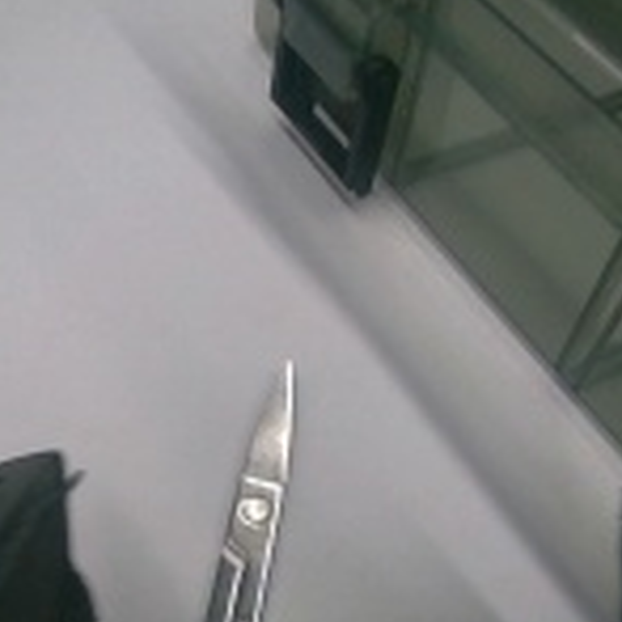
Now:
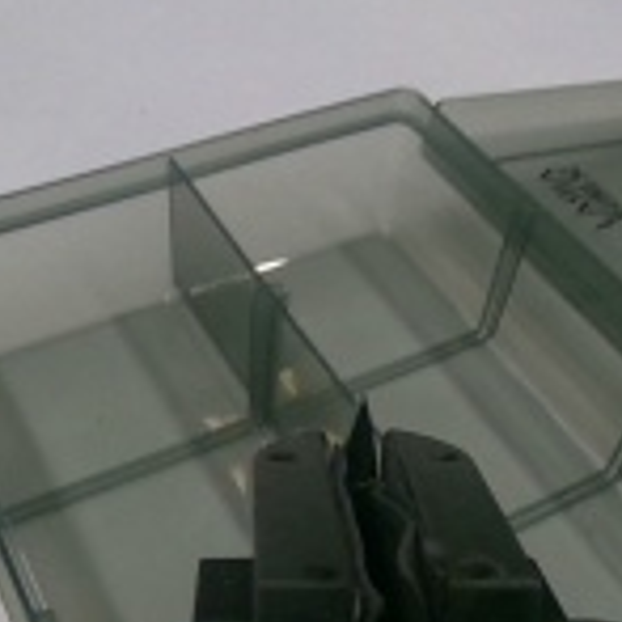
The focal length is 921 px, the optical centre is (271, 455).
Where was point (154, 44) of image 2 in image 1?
out of view
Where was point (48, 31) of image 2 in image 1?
out of view
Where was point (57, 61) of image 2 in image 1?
out of view
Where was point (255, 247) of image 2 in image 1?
out of view
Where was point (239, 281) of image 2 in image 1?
out of view
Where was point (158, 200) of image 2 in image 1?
out of view
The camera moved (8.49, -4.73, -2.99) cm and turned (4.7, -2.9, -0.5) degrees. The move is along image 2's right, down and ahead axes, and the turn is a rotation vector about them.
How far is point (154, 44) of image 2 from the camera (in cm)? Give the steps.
Same point in image 1: out of view, so can't triangulate
Depth ≈ 30.6 cm
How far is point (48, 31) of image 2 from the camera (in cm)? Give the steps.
Same point in image 1: out of view, so can't triangulate
Depth ≈ 30.9 cm
